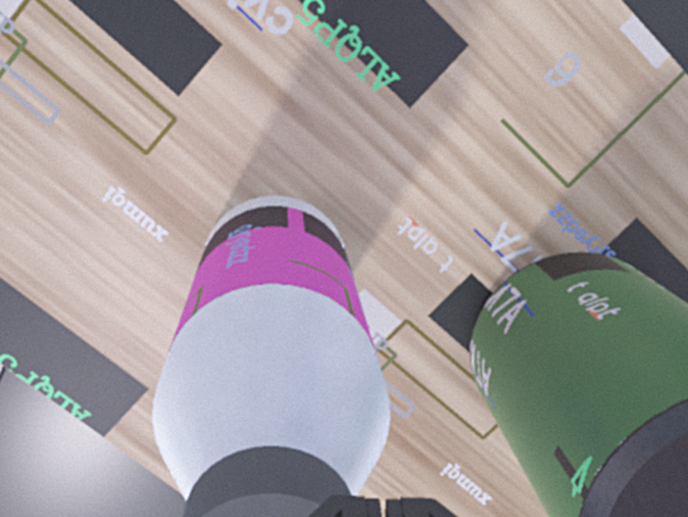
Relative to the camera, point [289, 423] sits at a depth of 5.0 in.
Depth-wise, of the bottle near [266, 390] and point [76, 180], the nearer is the bottle near [266, 390].
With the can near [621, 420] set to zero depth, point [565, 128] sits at 3.1 in.
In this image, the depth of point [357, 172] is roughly 9.8 in.
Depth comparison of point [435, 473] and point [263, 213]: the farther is point [435, 473].
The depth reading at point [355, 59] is 9.4 in.
